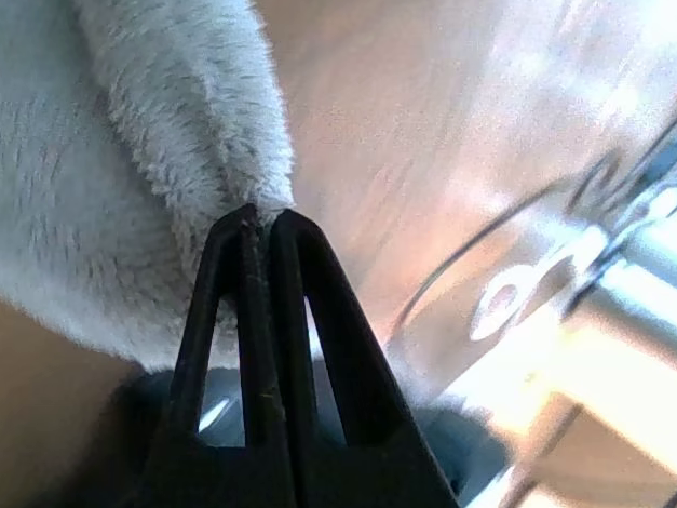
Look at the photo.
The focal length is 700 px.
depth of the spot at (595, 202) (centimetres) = 127.1
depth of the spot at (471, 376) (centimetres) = 129.0
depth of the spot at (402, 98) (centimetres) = 62.7
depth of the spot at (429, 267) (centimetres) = 89.4
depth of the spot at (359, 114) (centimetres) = 58.7
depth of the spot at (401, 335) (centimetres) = 95.2
